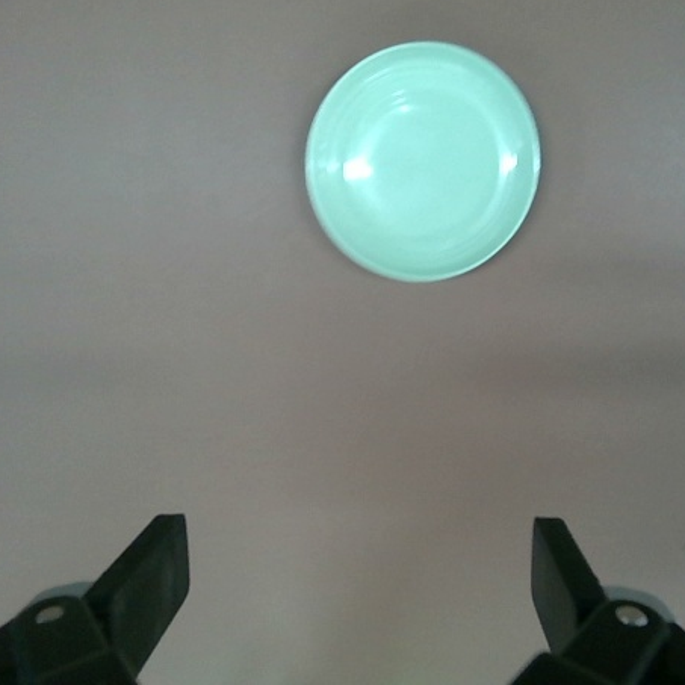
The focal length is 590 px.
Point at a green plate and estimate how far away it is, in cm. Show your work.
Position in the image: (424, 156)
Edge pixels: (423, 43), (423, 280)
Size in pixels = 280 - 43 = 237 px
Physical size ≈ 20.1 cm
Distance from the camera = focal length × physical size / size in pixels = 590 × 20.1 / 237 = 50.0 cm
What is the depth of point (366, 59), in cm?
49.2
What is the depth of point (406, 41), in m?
0.508
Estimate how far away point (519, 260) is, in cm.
54.3
